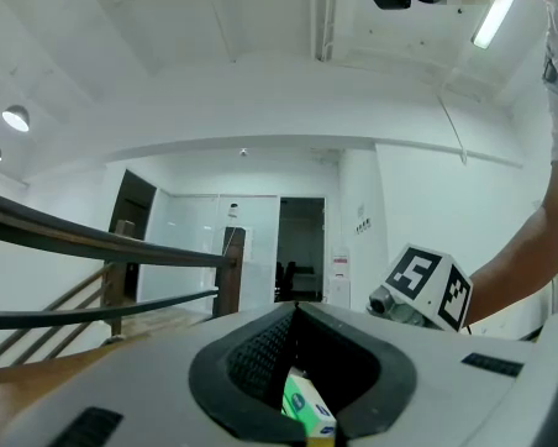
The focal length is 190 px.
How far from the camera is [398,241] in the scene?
1520mm

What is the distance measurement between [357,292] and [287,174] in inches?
113.69

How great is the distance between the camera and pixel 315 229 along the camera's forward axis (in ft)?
16.78

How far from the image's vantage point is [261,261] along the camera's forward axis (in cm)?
399.2

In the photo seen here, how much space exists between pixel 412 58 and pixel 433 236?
2.41m

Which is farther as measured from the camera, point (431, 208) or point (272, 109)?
point (272, 109)

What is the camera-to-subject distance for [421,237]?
58.87 inches

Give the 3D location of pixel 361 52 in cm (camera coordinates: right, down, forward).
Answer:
(109.2, -236.9, 184.6)

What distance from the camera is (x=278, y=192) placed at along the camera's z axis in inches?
161.51

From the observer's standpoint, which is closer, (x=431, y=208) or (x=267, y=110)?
(x=431, y=208)

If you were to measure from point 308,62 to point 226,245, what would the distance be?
2640 mm

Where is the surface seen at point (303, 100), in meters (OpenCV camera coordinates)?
(0.264, -1.449, 1.928)

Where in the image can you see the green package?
[306,401]

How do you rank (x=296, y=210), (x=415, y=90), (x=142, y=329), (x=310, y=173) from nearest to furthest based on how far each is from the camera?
(x=415, y=90)
(x=142, y=329)
(x=310, y=173)
(x=296, y=210)

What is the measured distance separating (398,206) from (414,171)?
1.591 feet

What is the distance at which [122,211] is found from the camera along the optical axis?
12.683 feet

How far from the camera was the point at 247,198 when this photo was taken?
4.21 metres

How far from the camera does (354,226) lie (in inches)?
104.10
